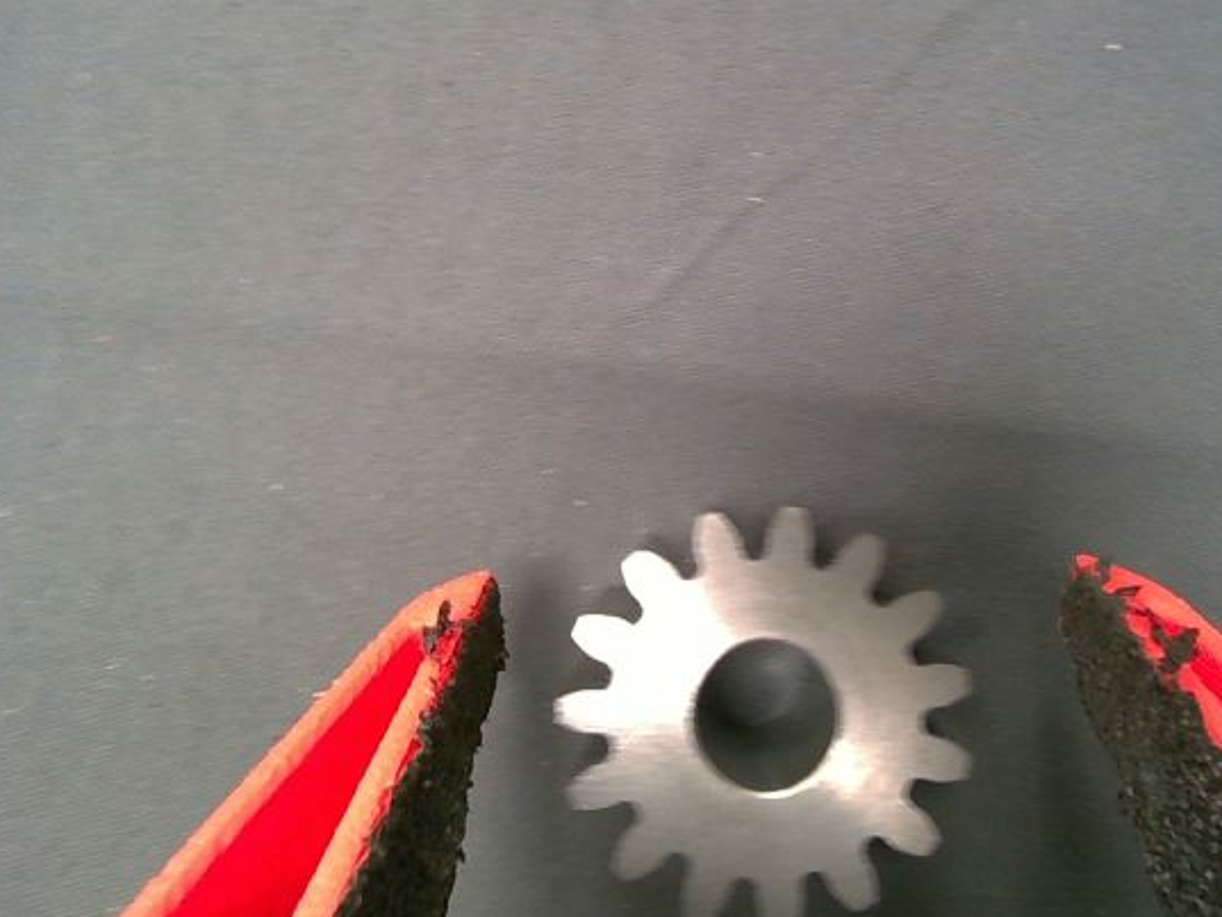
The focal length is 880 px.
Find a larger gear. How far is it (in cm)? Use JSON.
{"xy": [772, 836], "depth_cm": 9.0}
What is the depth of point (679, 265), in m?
0.117
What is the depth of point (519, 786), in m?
0.111
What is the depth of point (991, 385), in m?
0.116
